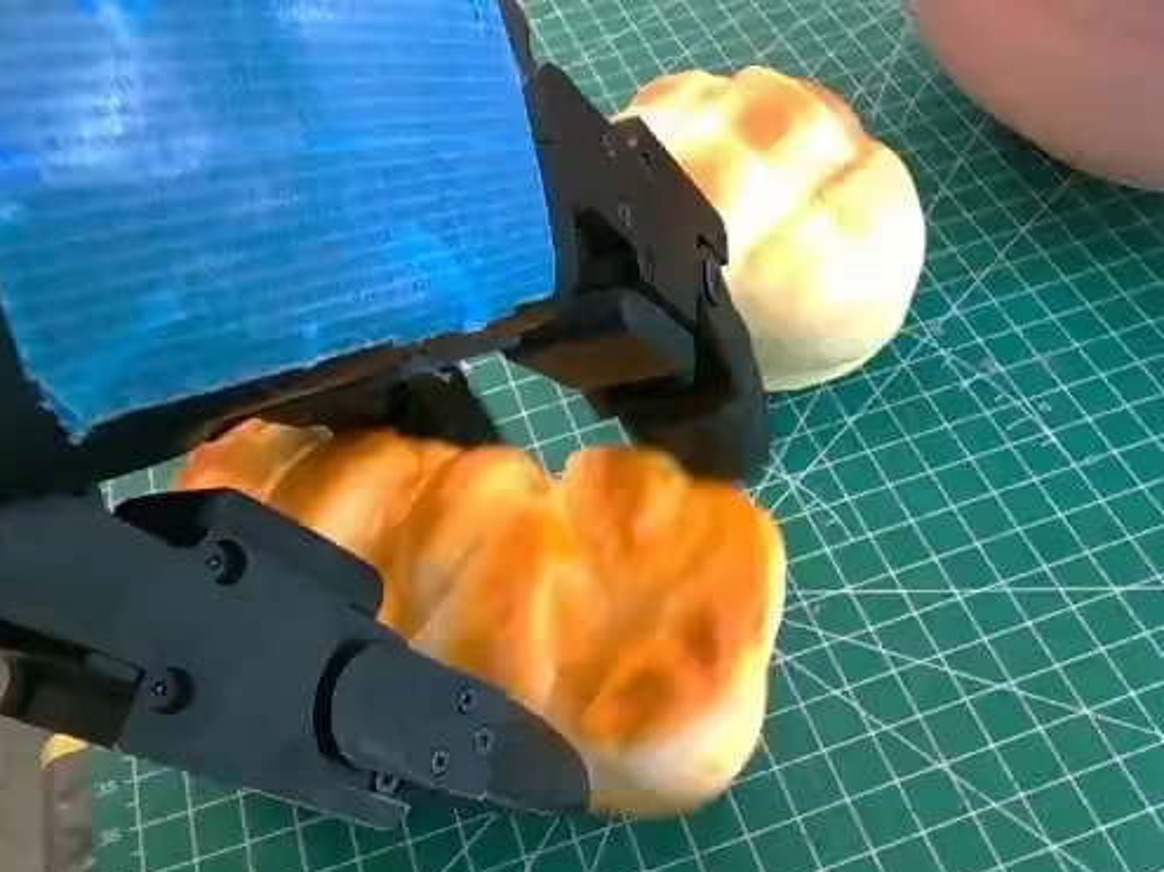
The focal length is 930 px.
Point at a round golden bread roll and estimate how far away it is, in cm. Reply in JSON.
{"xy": [819, 205], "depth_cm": 18.3}
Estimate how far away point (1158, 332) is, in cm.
21.2
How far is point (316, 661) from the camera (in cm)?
8.6
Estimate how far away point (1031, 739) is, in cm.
16.8
